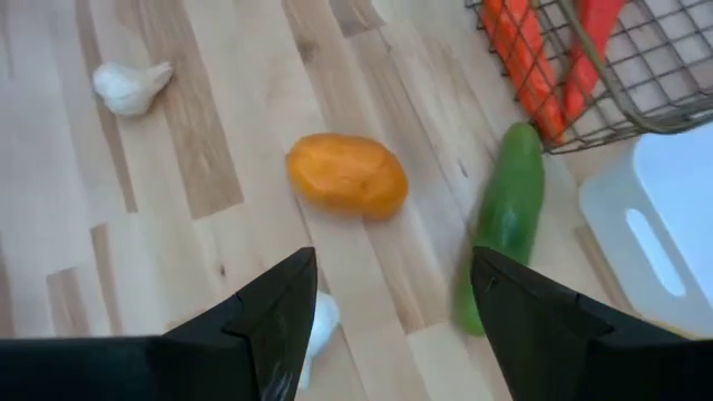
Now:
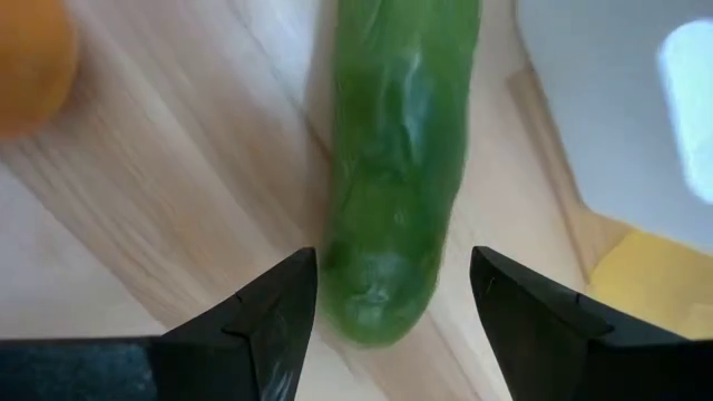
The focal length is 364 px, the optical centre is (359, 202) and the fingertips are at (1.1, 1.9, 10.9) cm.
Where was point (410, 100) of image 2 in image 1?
[505, 222]
